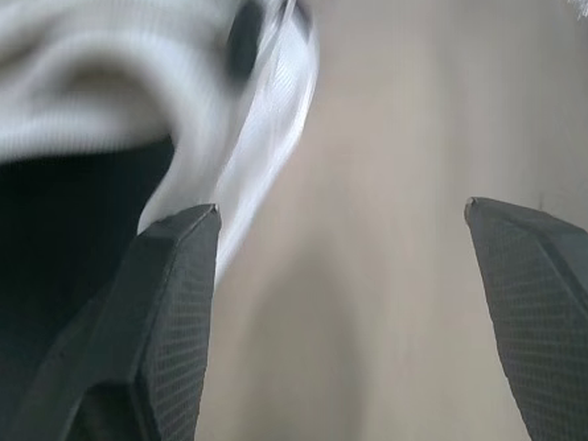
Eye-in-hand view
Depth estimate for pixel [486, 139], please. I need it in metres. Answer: 0.20 metres from the camera.
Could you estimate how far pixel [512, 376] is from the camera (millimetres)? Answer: The depth is 86 millimetres.
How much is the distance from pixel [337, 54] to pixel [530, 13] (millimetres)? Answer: Around 125 millimetres.
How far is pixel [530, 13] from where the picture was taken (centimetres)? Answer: The depth is 27 centimetres.
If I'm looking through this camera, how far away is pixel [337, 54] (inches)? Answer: About 9 inches.
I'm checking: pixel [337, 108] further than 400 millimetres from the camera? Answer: no
